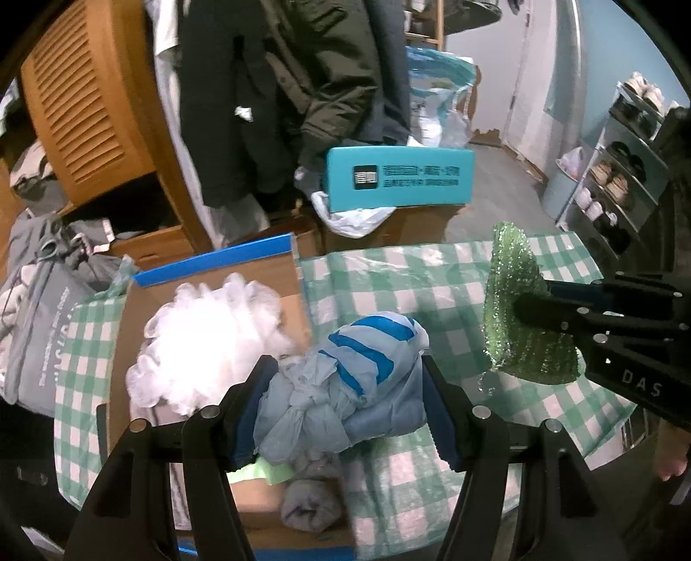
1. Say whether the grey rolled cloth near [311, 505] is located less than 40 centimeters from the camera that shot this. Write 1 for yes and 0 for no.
1
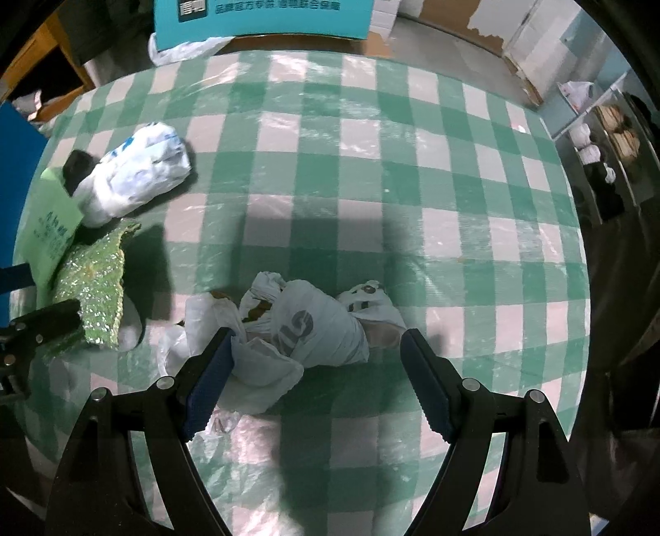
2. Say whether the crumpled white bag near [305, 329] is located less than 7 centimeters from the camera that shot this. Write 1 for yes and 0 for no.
0
